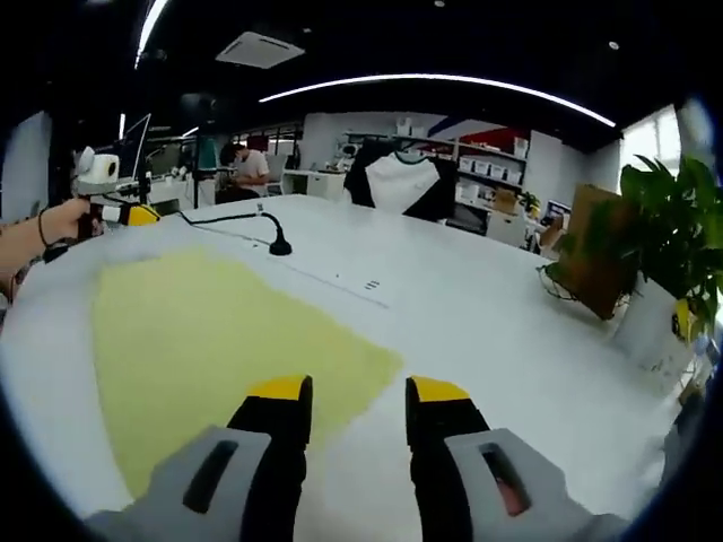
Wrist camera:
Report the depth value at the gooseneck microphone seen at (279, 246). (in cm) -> 36.5 cm
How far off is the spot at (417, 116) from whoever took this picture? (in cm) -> 439.7 cm
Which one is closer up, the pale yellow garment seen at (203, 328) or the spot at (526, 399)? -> the spot at (526, 399)
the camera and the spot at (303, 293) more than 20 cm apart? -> yep
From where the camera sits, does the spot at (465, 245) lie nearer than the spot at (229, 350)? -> nope
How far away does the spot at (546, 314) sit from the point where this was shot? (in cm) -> 28.2 cm
